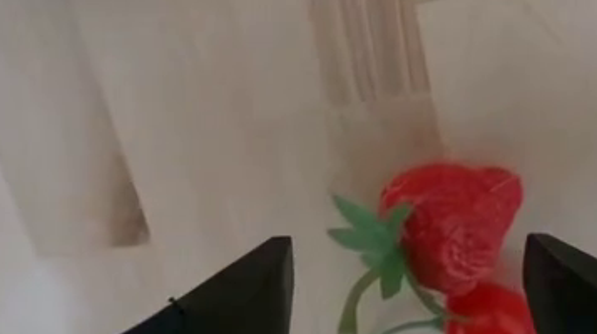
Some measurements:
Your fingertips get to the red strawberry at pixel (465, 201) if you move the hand 15 mm right, 2 mm up and 24 mm forward.
